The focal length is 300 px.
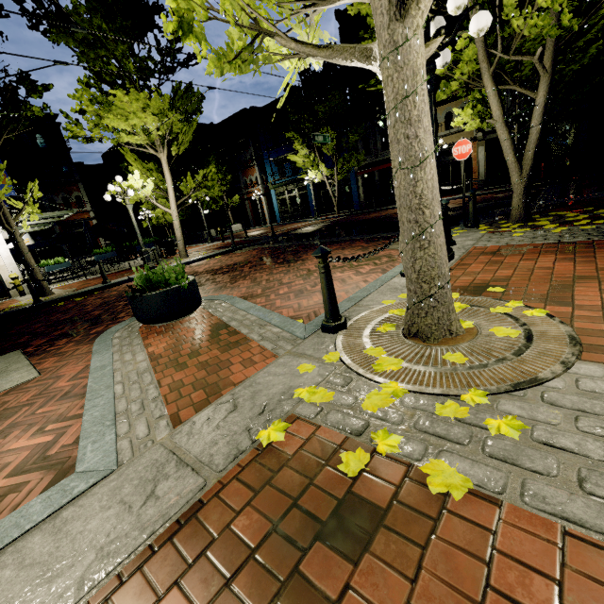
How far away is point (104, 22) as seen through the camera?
9133mm

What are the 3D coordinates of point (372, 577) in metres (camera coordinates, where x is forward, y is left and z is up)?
(1.10, -0.26, -1.01)

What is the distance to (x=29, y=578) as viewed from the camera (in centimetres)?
132

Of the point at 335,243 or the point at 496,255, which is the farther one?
the point at 335,243

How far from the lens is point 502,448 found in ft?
4.83

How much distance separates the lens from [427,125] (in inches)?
83.4

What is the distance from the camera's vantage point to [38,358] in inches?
185

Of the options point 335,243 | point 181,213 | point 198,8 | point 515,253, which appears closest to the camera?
point 198,8

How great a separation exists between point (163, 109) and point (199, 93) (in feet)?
8.70

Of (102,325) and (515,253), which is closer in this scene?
(515,253)

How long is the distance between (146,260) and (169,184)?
3475mm

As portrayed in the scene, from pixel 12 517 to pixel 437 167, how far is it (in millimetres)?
5591

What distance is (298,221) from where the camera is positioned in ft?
93.2

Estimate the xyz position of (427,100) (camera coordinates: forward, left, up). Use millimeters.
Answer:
(2100, -869, 1401)

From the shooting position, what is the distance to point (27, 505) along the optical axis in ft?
5.57

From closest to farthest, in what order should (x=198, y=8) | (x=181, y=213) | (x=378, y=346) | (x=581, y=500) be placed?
(x=581, y=500)
(x=378, y=346)
(x=198, y=8)
(x=181, y=213)

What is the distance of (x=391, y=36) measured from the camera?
1.99 metres

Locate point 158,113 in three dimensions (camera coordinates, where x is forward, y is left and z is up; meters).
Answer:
(10.91, 5.20, 6.80)

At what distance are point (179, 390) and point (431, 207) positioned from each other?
2569 millimetres

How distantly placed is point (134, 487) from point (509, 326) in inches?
116

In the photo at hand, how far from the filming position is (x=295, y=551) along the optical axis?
4.07 feet

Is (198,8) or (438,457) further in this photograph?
(198,8)

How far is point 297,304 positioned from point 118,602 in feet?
12.4
